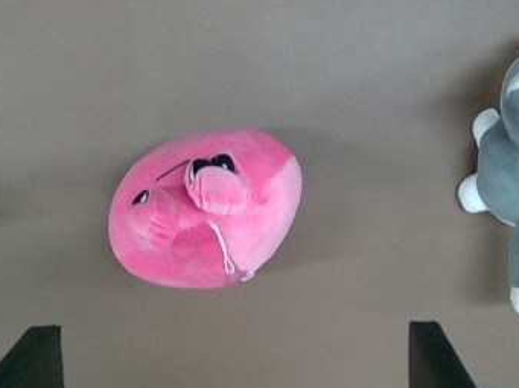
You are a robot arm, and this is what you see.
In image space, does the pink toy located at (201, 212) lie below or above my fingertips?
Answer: above
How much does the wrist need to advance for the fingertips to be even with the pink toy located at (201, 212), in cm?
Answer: 31.3 cm
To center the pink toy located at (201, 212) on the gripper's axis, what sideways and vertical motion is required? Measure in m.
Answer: 0.046 m to the left, 0.052 m down
